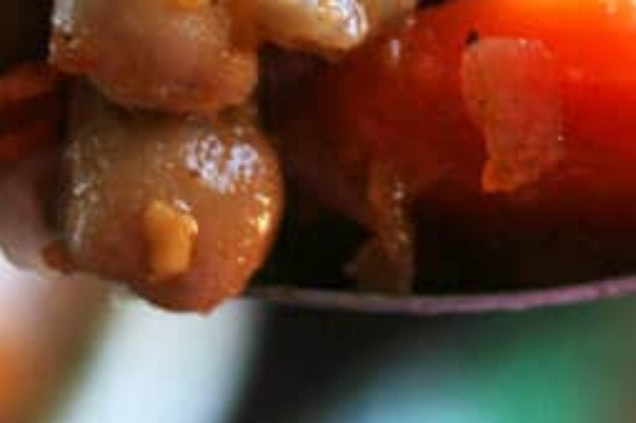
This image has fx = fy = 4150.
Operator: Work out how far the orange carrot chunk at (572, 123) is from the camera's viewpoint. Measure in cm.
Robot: 20.9 centimetres
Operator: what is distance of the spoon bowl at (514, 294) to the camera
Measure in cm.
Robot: 22.0 centimetres
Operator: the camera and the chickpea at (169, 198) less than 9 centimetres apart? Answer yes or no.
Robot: no
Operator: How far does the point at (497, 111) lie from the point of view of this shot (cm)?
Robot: 20.7 centimetres
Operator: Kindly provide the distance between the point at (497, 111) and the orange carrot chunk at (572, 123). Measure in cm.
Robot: 0.4 centimetres
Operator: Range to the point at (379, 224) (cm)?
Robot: 21.6 centimetres
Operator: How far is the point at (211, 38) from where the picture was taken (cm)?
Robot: 20.6 centimetres
